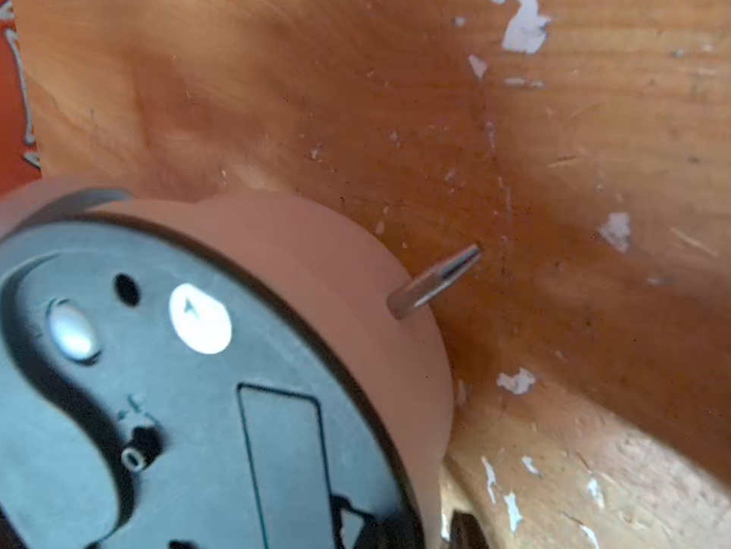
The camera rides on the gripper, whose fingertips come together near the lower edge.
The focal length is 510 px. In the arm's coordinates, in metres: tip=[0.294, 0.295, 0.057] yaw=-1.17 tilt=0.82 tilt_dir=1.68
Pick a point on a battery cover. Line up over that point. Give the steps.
Battery cover: pixel (284, 497)
Spot straight below the gripper: (424, 545)
Offset right in the picture ~ -0.023 m
Offset up in the picture ~ 0.004 m
Picture right, in the arm's axes = (cos(yaw), sin(yaw)) = (cos(-1.17), sin(-1.17)) = (0.390, -0.921)
Picture up, in the arm's axes = (-sin(yaw), cos(yaw)) = (0.921, 0.390)
Move = offset right * picture right + offset up * picture up = -0.023 * (0.390, -0.921) + 0.004 * (0.921, 0.390) = (-0.005, 0.023) m
New position = tip + move = (0.294, 0.295) + (-0.005, 0.023) = (0.289, 0.318) m
Distance to move = sqrt((-0.005)**2 + 0.023**2) = 0.024 m
Already lined up (within 0.02 m)? 0.024 >= 0.02, so no
